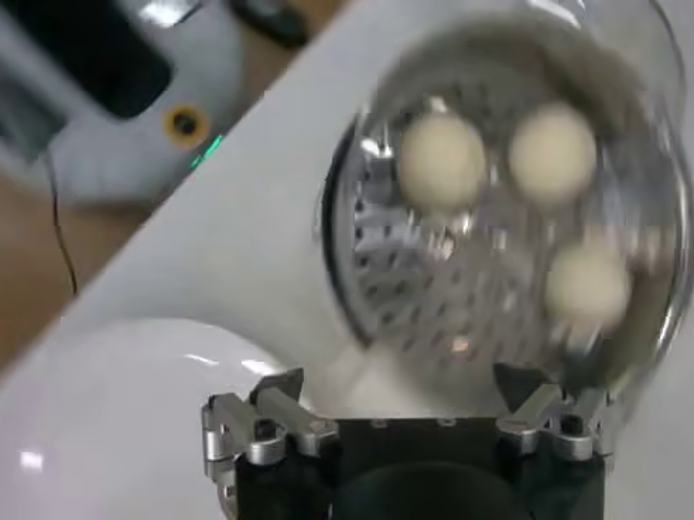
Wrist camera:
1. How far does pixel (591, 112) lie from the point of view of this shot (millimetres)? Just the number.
399
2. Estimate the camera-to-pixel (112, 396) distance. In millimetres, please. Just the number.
457
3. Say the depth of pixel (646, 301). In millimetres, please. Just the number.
366
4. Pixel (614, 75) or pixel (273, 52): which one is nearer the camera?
pixel (614, 75)
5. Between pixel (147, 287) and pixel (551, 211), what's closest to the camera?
pixel (551, 211)
